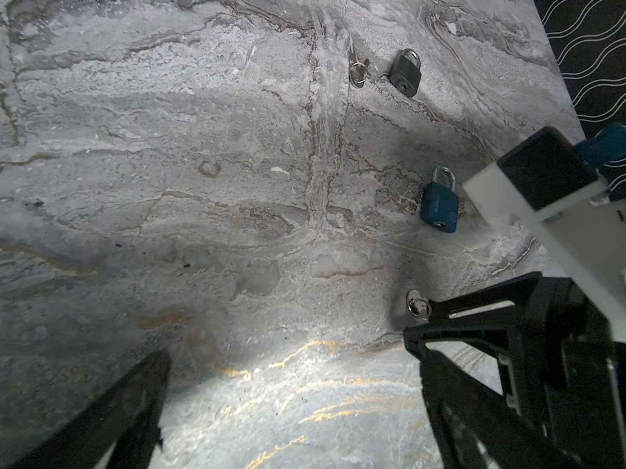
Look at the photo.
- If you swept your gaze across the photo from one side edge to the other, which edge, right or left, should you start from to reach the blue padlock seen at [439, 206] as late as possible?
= left
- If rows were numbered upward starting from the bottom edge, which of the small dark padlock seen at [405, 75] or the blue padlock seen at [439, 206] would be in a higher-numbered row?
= the small dark padlock
